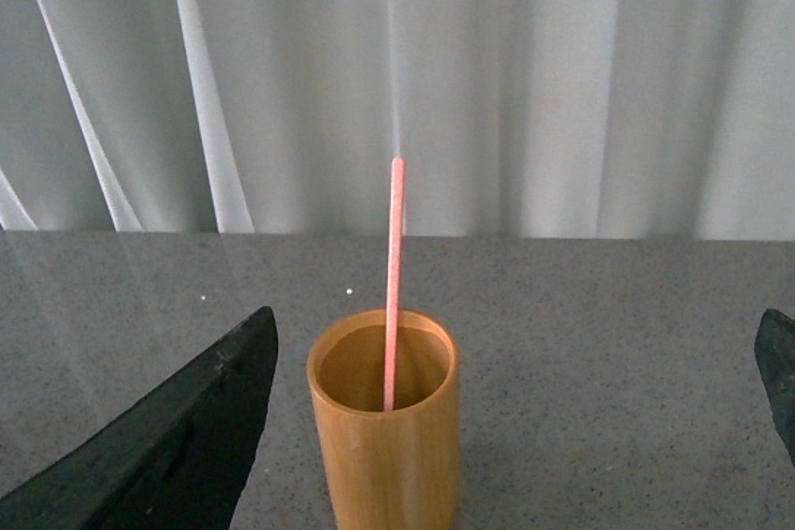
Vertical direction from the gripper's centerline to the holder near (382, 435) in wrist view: Down
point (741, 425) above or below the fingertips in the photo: Below
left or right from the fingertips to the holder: Left
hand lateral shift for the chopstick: 46 mm left
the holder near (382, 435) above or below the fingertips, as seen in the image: Below
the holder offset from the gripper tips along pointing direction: 112 mm
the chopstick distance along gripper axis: 193 mm
